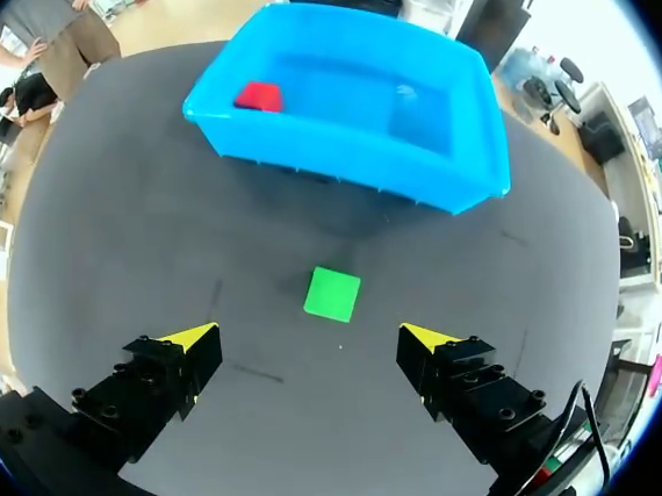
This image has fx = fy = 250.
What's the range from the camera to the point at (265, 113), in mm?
124
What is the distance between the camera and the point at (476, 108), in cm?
16.4
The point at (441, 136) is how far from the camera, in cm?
20.9
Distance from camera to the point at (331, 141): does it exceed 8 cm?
yes
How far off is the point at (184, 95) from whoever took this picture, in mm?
204
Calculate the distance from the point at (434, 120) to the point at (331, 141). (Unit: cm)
14.8
